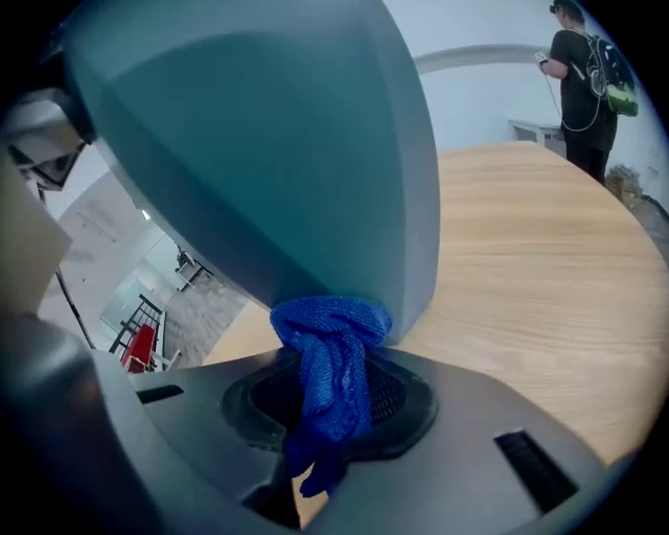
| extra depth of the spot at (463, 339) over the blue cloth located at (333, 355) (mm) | 39 |
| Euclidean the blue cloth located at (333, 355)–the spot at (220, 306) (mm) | 2834 |
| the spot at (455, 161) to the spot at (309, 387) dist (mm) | 644 |
